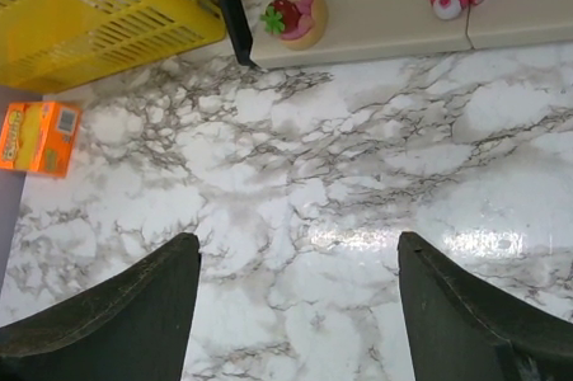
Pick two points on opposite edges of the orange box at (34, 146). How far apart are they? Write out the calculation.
Actual size: about 10.1 cm
Opposite edges: (29, 171), (45, 102)
Size in pixels = sqrt((45 - 29)^2 + (171 - 102)^2) = 71 px
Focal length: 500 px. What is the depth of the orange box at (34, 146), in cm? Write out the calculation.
Distance from the camera = focal length * actual size / size in pixels = 500 * 10.1 / 71 = 71.1 cm
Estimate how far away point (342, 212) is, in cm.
46.4
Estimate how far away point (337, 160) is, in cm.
47.8
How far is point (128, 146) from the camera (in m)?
0.656
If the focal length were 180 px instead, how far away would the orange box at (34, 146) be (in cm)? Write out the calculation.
Distance from the camera = focal length * actual size / size in pixels = 180 * 10.1 / 71 = 25.6 cm
